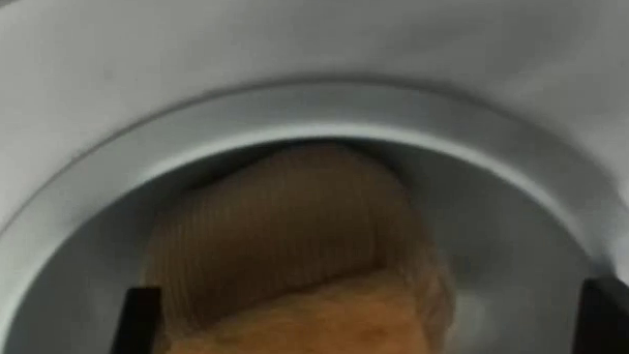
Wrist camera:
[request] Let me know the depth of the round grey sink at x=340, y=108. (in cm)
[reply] 13.8 cm
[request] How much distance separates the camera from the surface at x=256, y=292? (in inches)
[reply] 5.5 in
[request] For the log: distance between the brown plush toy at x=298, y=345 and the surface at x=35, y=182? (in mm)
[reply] 59 mm
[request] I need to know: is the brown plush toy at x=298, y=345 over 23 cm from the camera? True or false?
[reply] False
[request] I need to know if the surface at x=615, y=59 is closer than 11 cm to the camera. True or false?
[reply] False
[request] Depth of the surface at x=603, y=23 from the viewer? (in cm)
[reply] 14.0 cm
